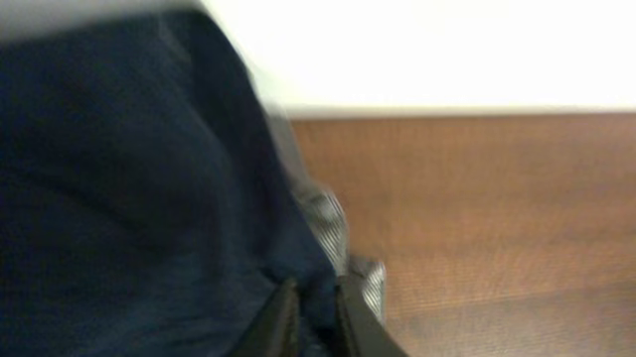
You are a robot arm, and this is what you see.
> Along the gripper's pointing direction, would the navy garment at pixel (157, 237) lie beyond a 12 cm advance?
Nope
> Is the navy garment at pixel (157, 237) located at the right of the gripper, in this picture?
Nope
